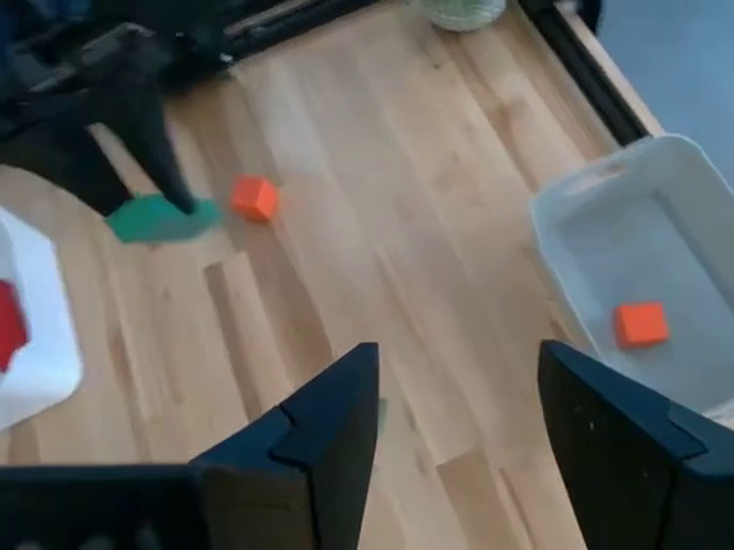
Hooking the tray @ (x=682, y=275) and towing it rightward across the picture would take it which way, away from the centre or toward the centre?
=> Away from the centre.
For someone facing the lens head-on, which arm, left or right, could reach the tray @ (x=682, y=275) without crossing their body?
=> Left.
